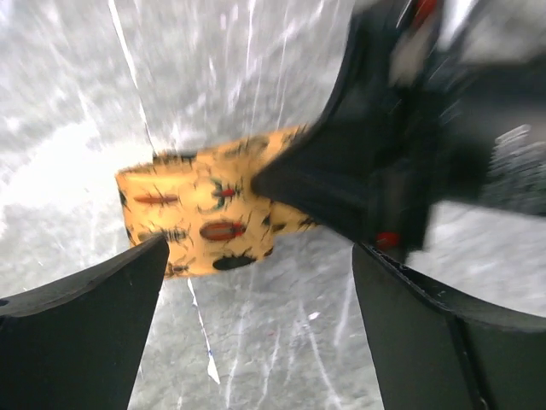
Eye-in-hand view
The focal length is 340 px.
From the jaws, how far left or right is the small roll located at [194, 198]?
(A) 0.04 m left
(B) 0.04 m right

(A) 0.04 m left

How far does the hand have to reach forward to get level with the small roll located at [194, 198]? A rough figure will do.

0.04 m

